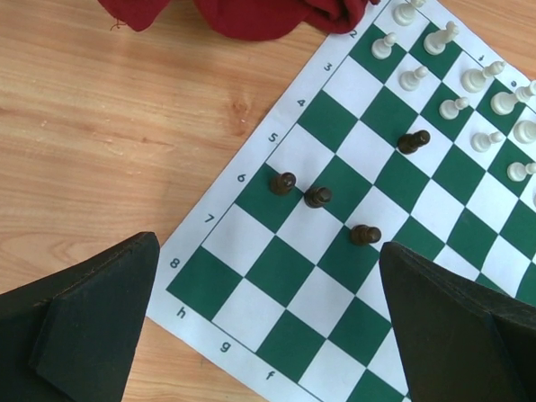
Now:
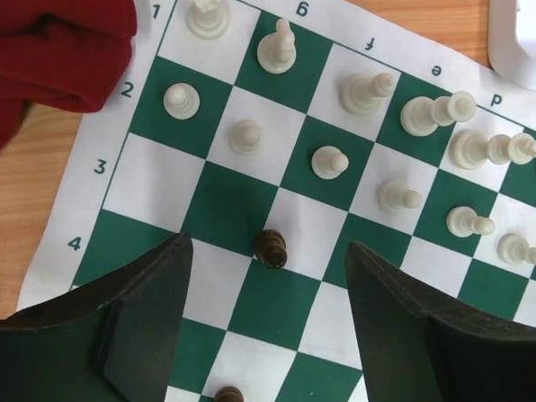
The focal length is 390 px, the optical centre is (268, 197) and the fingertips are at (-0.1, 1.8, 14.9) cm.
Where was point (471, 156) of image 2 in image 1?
[529, 131]
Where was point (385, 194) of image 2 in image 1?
[477, 138]
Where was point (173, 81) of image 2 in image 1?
[379, 37]
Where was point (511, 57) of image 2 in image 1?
out of view
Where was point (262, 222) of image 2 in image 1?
[404, 130]
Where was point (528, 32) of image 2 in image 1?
out of view
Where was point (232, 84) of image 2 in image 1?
[407, 51]
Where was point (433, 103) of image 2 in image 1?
[514, 91]
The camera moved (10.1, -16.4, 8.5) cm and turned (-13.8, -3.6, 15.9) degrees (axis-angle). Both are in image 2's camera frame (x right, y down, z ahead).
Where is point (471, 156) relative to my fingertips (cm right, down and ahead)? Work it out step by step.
Same point in image 1: (529, 131)
Lens distortion: small
Corrected for the turn = (529, 131) rotated by (13.8, 3.6, -15.9) degrees = (548, -63)
Shift in y = -63 - 156 = -219 px
Pixels from centre = -63 - 197 = -260 px
Depth = (focal length × move down - pixels from centre × move ahead) / shift = (390 × (-16.4) - (-260) × 8.5) / (-219) = (-6396 - (-2210)) / (-219) = -4186 / (-219) = 19.1 cm
Right of the camera ≈ 10.1 cm
Down from the camera ≈ -2.1 cm
From the fingertips = (right, down, depth) - fingertips = (10.1, -2.1, 19.1) - (-0.1, 1.8, 14.9) = (10.2, -3.9, 4.2) cm
Would the fingertips close on that exact spot? no
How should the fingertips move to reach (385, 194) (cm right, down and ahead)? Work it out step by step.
Same point in image 1: (477, 138)
Lens distortion: small
Corrected for the turn = (477, 138) rotated by (13.8, 3.6, -15.9) degrees = (489, -35)
Shift in y = -35 - 194 = -229 px
Pixels from centre = -35 - 197 = -232 px
Depth = (focal length × move down - pixels from centre × move ahead) / shift = (390 × (-16.4) - (-232) × 8.5) / (-229) = (-6396 - (-1972)) / (-229) = -4424 / (-229) = 19.3 cm
Right of the camera = (x - centre x) × depth / focal length = (385 - 268) × 19.3 / 390 = 5.8 cm
Down from the camera = (y - centre y) × depth / focal length = (194 - 197) × 19.3 / 390 = -0.1 cm
From the fingertips = (right, down, depth) - fingertips = (5.8, -0.1, 19.3) - (-0.1, 1.8, 14.9) = (5.9, -1.9, 4.4) cm
Would the fingertips close on that exact spot? no
